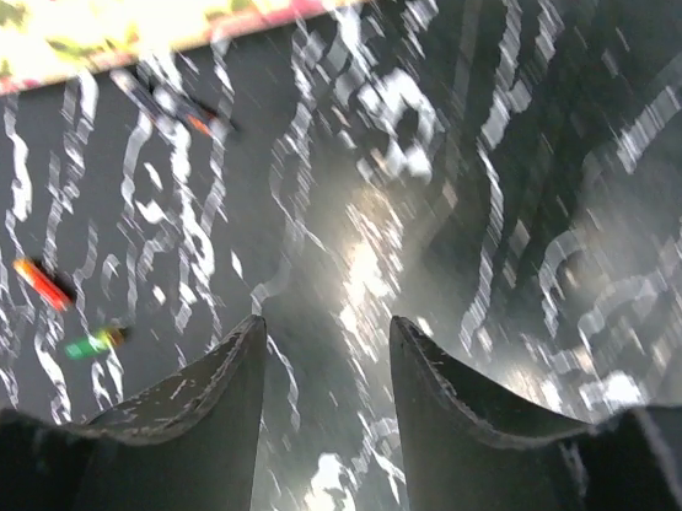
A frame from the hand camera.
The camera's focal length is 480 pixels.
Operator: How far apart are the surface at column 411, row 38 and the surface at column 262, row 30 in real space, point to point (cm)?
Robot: Roughly 7.2 centimetres.
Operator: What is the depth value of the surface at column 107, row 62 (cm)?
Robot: That's 25.7 centimetres.
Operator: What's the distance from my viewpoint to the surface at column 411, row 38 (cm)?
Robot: 20.1 centimetres.
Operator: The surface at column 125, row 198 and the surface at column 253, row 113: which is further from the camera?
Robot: It's the surface at column 125, row 198.
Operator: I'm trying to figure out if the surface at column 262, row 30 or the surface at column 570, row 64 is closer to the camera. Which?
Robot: The surface at column 570, row 64 is closer to the camera.
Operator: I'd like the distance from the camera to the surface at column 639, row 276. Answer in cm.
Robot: I'd say 18.4 centimetres.
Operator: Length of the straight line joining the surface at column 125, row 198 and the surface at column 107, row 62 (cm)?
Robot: roughly 7.3 centimetres
